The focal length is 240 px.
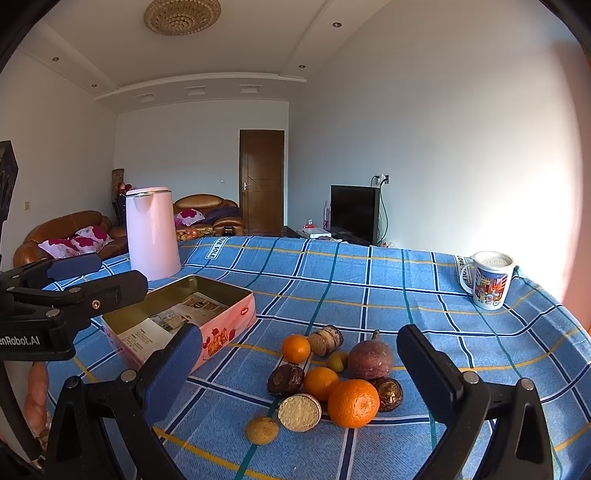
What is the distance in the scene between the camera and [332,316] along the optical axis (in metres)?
0.36

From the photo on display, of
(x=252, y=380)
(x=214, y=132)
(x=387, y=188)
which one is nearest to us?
(x=252, y=380)

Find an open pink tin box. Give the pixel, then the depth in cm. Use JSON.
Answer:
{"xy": [227, 327], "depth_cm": 28.5}

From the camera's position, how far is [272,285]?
47.7 centimetres

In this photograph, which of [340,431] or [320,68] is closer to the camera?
[340,431]

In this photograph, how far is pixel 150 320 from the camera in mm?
314

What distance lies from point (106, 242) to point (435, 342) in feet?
10.79

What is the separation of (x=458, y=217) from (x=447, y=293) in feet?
3.17

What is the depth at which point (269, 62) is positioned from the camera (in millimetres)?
2767

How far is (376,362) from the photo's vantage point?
20.1cm

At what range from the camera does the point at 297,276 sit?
19.93 inches

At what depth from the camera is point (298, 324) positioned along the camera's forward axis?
0.34m

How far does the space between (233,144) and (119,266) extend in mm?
4216

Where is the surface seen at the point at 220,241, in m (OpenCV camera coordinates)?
(-0.206, 0.003, 0.630)

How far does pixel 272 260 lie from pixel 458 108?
1.36 meters

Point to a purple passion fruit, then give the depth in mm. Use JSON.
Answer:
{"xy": [370, 360], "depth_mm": 204}

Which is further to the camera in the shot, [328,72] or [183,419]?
[328,72]

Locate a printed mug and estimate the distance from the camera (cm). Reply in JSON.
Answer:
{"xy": [489, 279], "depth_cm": 32.6}

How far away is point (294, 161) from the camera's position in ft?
13.44

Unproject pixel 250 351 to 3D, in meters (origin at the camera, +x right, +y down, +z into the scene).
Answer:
(-0.057, 0.139, 0.268)
